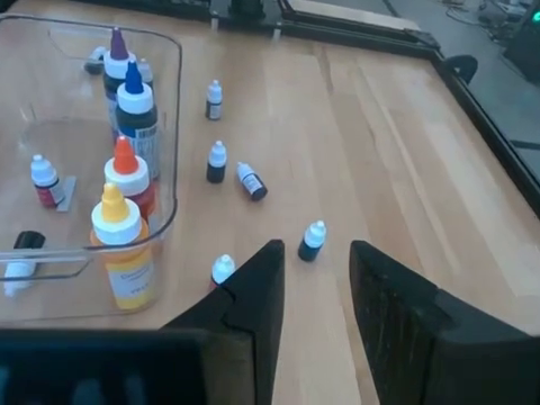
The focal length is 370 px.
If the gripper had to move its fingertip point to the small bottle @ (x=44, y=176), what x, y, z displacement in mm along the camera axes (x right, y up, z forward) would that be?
(-207, 40, 189)
